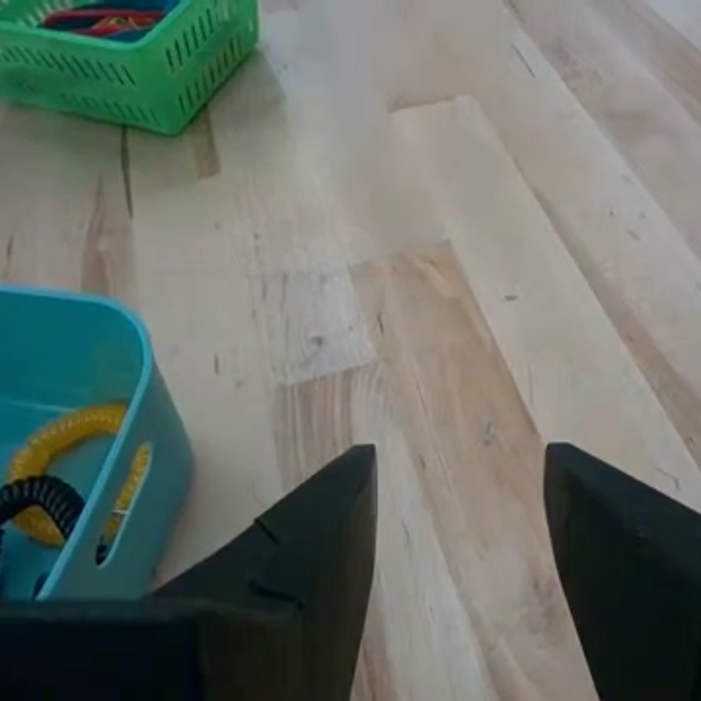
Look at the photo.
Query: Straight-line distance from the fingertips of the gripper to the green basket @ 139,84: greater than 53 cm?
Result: No
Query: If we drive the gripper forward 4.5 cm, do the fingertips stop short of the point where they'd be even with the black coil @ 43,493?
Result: Yes
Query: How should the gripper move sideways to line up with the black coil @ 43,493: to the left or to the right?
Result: left
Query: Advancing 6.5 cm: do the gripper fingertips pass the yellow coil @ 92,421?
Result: No
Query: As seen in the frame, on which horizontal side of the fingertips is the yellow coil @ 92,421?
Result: left
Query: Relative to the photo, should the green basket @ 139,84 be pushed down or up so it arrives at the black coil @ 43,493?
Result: down
